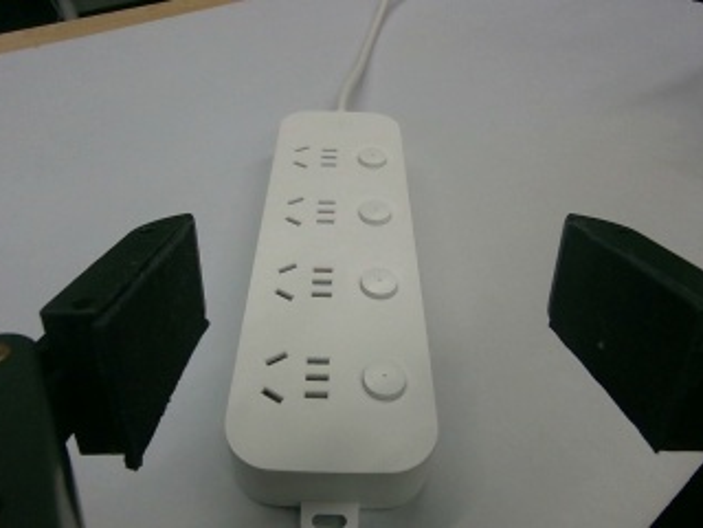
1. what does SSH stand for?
Secure Shell
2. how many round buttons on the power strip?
Four
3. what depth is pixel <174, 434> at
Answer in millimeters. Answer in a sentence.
The camera is 177 millimetres from pixel <174, 434>.
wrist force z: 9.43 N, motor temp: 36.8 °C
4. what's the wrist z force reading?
9.43 N
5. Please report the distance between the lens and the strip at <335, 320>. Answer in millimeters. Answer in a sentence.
The camera is 179 millimetres from the strip at <335, 320>.
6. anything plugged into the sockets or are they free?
The sockets are all free, with nothing plugged in.
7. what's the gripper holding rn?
Nothing
